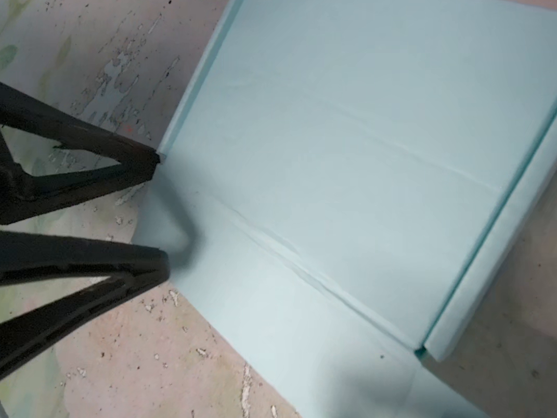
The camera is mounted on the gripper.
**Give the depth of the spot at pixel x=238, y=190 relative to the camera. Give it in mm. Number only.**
150

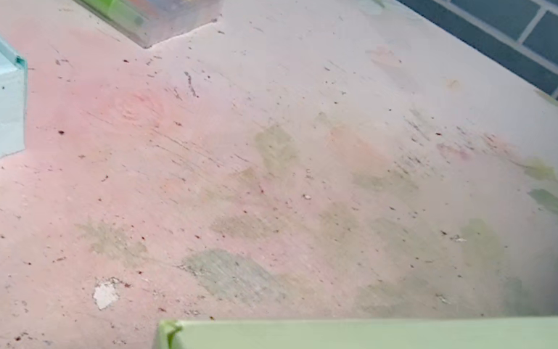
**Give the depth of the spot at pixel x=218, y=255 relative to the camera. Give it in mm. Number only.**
242

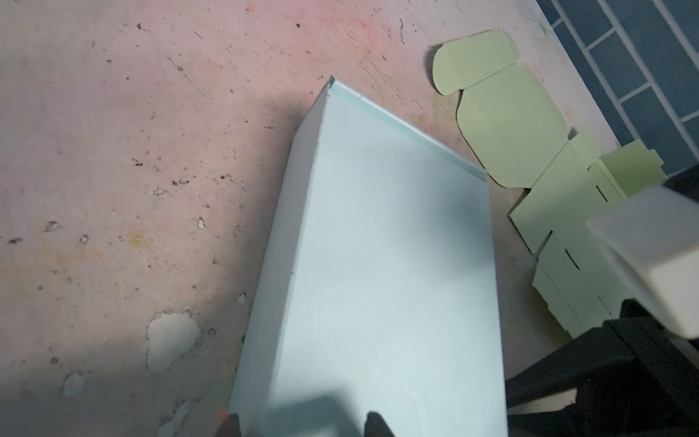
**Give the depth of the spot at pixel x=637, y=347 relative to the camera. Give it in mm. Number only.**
150

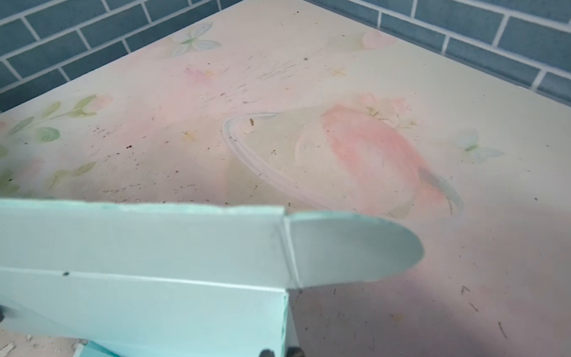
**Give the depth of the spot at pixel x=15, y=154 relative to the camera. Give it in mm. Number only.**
387

